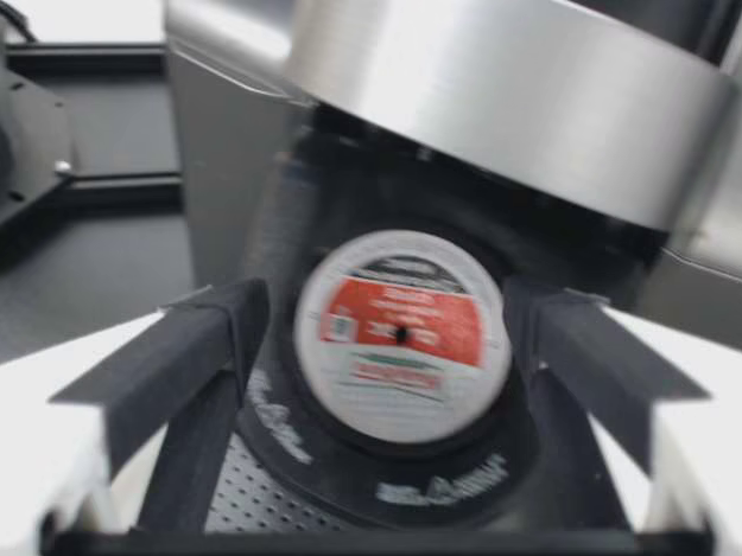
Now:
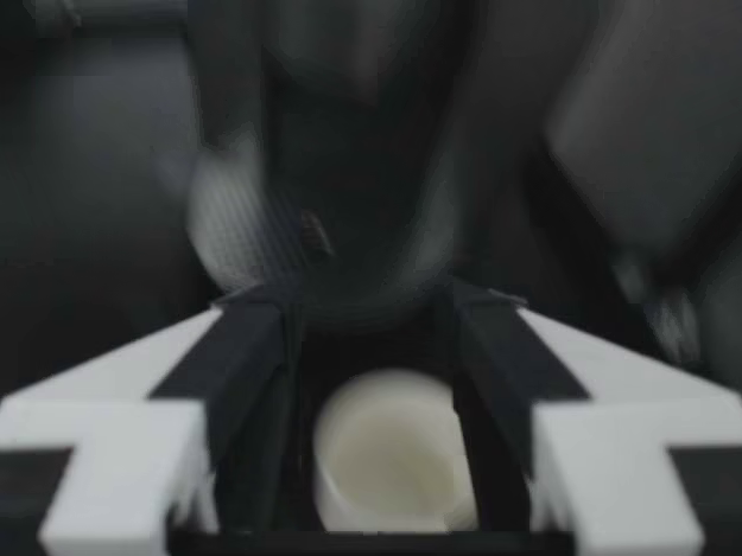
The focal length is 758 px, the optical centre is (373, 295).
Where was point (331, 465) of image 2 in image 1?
out of view
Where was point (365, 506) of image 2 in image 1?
out of view
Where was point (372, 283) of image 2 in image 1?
out of view
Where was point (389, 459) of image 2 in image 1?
out of view
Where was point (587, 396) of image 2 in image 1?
on the gripper
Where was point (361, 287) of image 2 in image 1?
out of view
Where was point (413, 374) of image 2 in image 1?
out of view
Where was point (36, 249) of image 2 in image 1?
out of view
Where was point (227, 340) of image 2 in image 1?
on the gripper
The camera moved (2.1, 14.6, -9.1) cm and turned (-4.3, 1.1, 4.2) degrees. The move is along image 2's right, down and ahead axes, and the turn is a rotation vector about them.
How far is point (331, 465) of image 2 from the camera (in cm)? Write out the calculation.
In image 1: out of view, so can't triangulate
Estimated depth ≈ 38.5 cm
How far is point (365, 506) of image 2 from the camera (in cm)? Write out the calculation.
In image 1: out of view, so can't triangulate
Estimated depth ≈ 41.7 cm
